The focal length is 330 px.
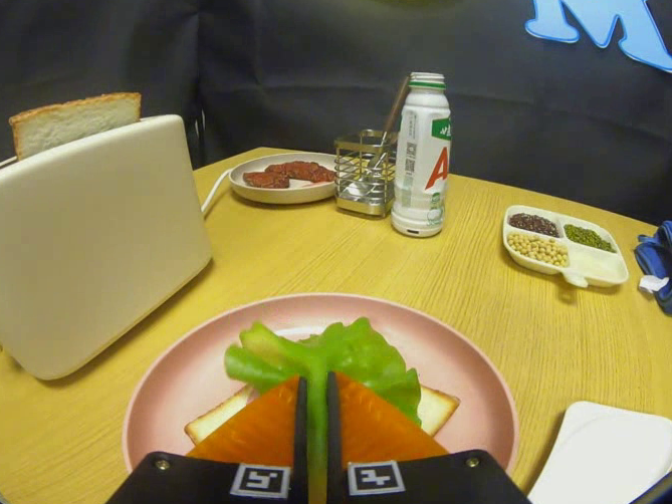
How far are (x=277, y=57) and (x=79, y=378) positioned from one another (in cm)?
85.2

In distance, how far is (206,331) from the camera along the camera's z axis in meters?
0.20

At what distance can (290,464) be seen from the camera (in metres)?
0.07

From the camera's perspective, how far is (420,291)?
0.942 feet

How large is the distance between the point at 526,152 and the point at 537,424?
2.013 ft

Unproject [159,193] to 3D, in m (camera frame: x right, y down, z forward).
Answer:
(-0.136, -0.052, 0.224)

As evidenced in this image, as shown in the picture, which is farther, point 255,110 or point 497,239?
point 255,110

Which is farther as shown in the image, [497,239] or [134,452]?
[497,239]

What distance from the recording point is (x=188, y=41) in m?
0.71

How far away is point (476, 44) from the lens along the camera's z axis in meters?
0.50

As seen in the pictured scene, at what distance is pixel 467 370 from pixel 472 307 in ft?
0.31

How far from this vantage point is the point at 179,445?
0.14 metres

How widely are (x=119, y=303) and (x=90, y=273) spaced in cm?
3.9

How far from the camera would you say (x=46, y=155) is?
132 millimetres

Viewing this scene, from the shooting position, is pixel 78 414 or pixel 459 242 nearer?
pixel 78 414

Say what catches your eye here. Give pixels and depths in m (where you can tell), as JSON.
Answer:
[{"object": "square bread slice", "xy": [73, 121]}, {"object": "flat bread", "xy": [436, 408], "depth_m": 0.154}, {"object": "round pink plate", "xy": [190, 366], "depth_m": 0.183}, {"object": "ruffled leafy greens", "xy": [336, 358], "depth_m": 0.154}]

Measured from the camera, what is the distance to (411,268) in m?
0.32

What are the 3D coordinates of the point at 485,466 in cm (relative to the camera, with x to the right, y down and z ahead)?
(3.9, 6.2, 6.0)
